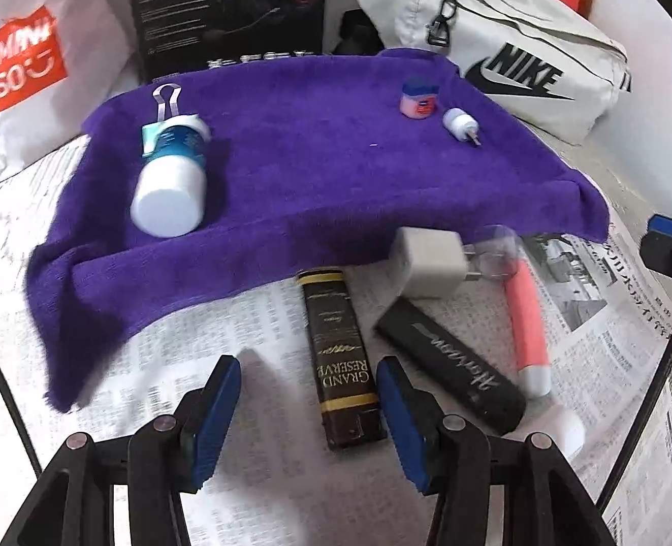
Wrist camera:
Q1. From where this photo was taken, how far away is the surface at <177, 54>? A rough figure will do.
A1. 0.24 m

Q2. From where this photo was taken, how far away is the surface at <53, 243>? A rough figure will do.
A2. 0.10 m

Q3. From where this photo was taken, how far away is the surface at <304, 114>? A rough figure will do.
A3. 0.23 m

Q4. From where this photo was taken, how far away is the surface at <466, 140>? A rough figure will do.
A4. 0.23 m

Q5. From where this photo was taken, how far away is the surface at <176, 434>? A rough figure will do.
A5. 0.07 m

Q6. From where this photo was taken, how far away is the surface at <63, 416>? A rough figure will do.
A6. 0.09 m

